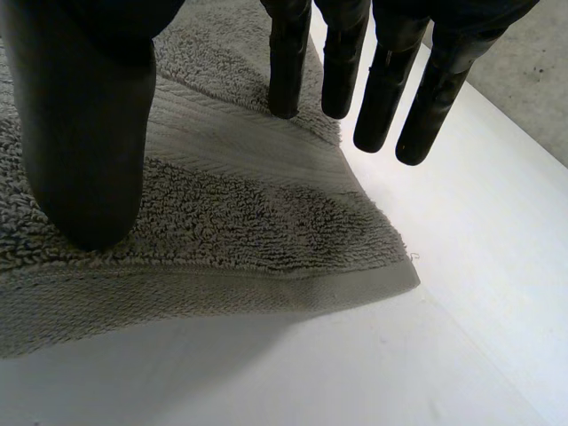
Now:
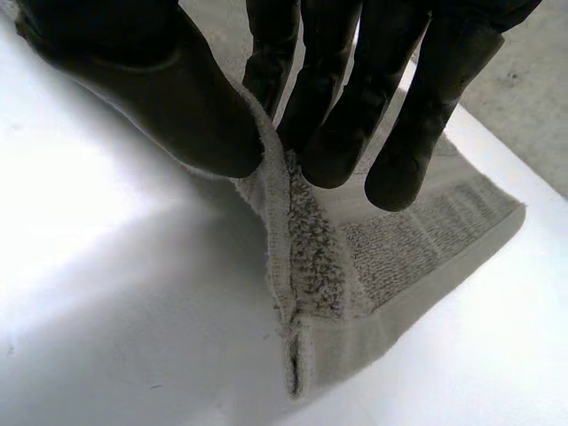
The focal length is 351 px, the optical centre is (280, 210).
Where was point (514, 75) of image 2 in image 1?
[540, 70]
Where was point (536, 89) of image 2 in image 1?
[562, 82]
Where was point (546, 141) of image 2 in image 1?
out of view
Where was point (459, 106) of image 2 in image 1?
[485, 99]
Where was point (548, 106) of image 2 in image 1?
out of view
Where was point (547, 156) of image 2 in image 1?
out of view
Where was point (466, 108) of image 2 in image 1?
[492, 102]
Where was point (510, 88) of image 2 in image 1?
[536, 82]
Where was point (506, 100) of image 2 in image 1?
[532, 93]
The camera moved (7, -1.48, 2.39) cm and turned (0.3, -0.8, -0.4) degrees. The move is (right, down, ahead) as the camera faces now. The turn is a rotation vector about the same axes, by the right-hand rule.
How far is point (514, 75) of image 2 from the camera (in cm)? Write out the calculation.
In image 1: (540, 70)
Lens distortion: small
Corrected for the turn = (540, 70) rotated by (-0.3, 0.8, 0.4) degrees = (548, 73)
Disparity in x = 548 − 514 = 34 px
Pixels from centre = 548 − 280 = 268 px
Depth = (focal length × move right − pixels from centre × move ahead) ÷ disparity = (351 × 7 − 268 × 2.39) ÷ 34 = (2457 − 640.52) ÷ 34 = 1816.48 ÷ 34 = 53.4 cm
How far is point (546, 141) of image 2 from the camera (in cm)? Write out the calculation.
In image 1: out of view, so can't triangulate
Depth ≈ 52.4 cm
